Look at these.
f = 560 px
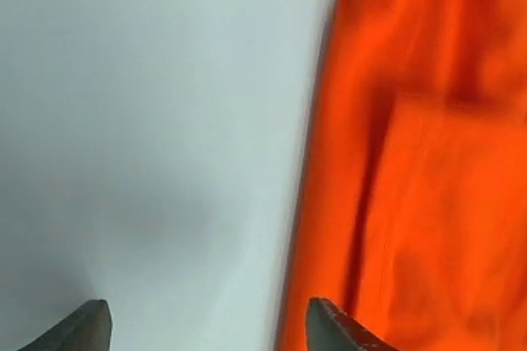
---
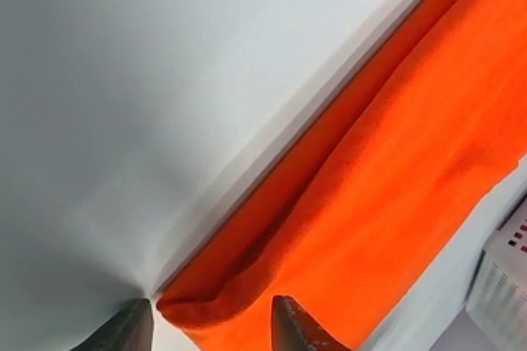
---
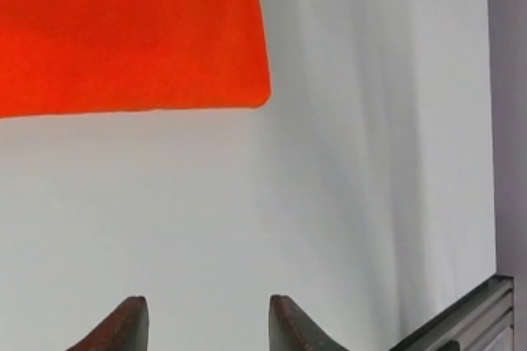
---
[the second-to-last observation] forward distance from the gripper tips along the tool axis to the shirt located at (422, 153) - 8 cm.
